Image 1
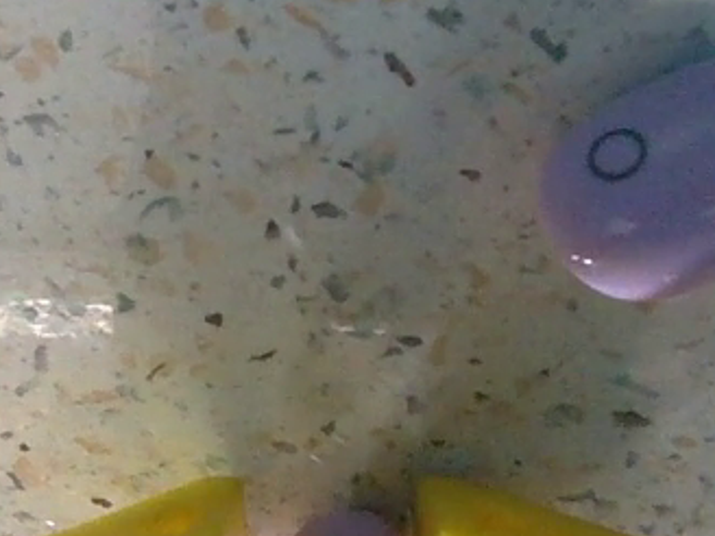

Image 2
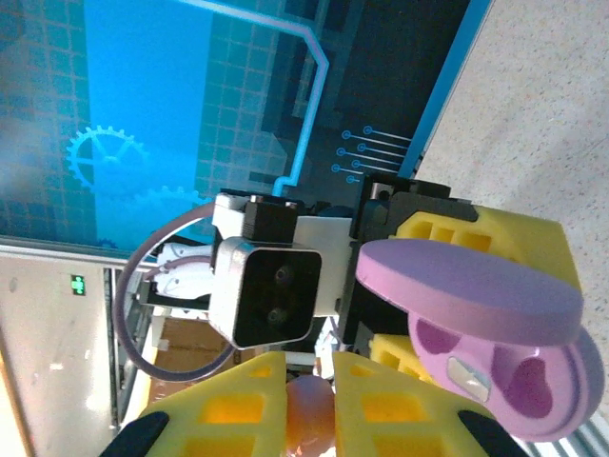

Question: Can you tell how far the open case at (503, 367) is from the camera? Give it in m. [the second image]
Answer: approximately 0.105 metres

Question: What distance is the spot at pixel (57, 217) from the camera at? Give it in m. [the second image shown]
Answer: approximately 0.762 metres

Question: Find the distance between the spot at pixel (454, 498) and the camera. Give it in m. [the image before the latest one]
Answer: approximately 0.084 metres

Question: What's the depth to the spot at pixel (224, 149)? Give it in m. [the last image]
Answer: approximately 0.727 metres

